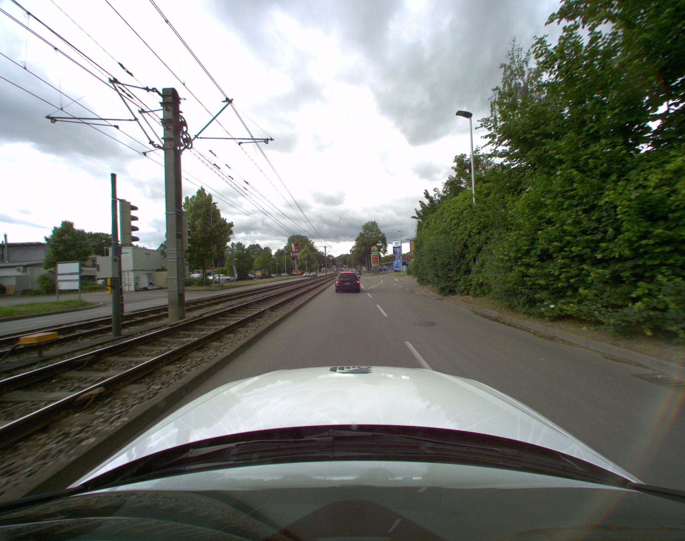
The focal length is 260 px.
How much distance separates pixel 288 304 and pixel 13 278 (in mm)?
49306

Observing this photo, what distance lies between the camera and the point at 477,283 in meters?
10.8

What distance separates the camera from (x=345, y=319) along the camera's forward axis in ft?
26.3

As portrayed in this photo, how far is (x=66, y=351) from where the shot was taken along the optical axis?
4.98 metres

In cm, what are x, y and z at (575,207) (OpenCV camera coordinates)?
(457, -121, 513)

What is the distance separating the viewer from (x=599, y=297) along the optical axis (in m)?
5.01

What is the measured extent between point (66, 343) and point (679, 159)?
39.7 ft

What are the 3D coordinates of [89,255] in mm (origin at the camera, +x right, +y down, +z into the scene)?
(-38477, -2017, 38280)

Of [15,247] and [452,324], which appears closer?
[452,324]

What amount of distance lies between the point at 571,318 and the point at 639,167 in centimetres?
327

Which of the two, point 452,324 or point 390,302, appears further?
point 390,302

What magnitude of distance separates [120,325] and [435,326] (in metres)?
8.81

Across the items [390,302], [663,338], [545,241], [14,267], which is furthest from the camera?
[14,267]

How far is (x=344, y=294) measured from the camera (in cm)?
1631

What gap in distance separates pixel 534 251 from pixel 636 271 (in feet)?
5.87

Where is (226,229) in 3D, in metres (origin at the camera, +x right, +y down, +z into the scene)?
(-15.04, -4.83, 31.88)

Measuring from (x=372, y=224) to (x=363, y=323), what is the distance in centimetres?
7072

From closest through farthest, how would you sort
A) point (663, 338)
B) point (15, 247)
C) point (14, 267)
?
point (663, 338), point (14, 267), point (15, 247)

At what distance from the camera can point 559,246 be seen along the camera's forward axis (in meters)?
5.67

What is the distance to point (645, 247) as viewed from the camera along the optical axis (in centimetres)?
399

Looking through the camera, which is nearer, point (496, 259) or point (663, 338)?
point (663, 338)

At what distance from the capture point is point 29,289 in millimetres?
36447

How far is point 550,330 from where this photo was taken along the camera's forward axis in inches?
227
